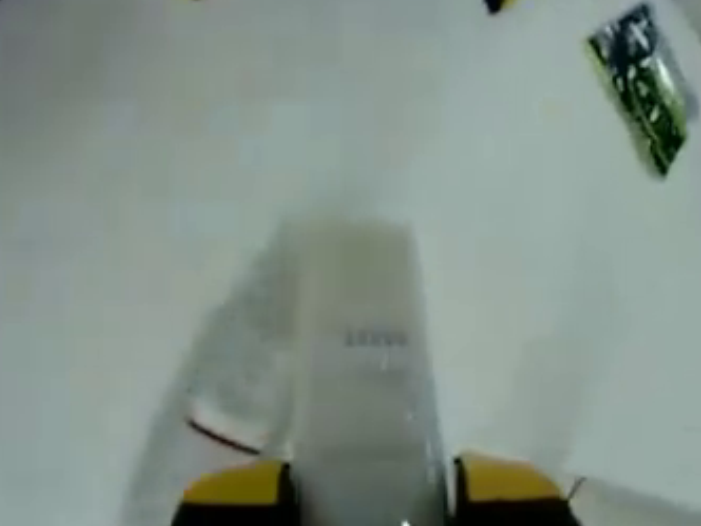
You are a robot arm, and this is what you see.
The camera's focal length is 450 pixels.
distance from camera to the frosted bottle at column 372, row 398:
4.3 in.
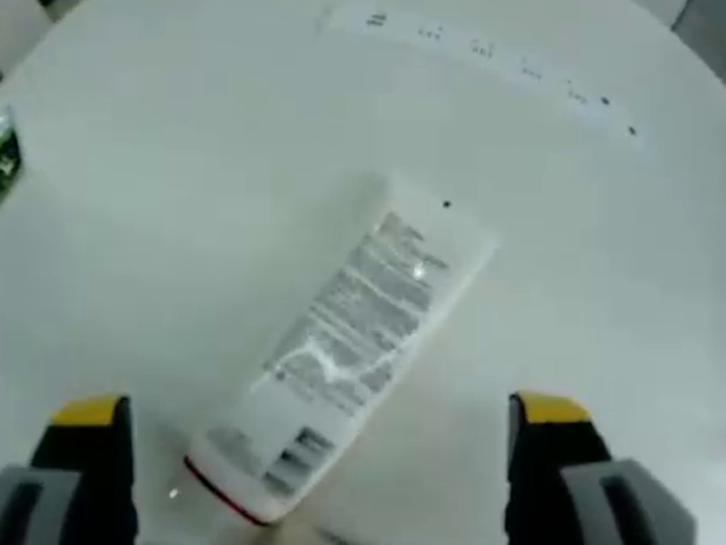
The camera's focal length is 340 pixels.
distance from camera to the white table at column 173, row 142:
6.5 in.
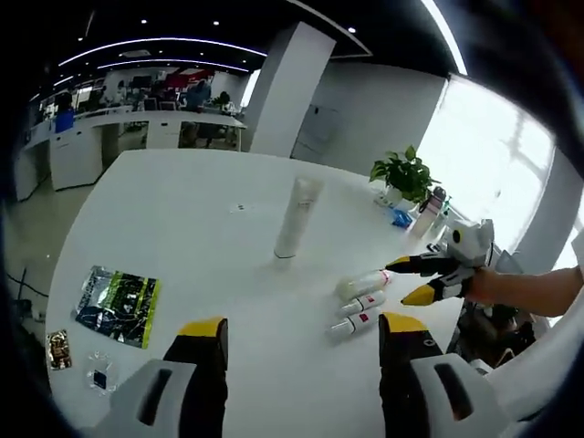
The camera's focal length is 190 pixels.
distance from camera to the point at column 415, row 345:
2.6 in.
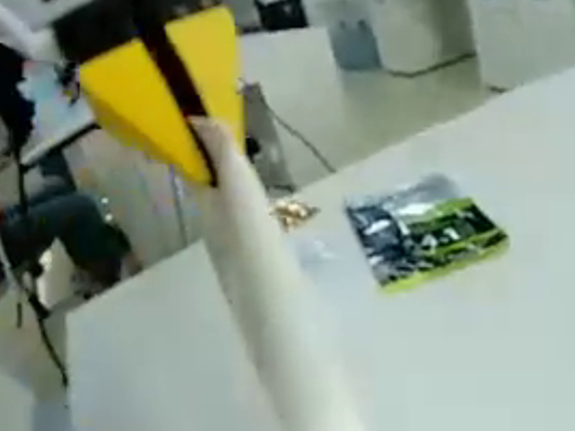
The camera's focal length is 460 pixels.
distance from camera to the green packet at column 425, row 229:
15.9 in.
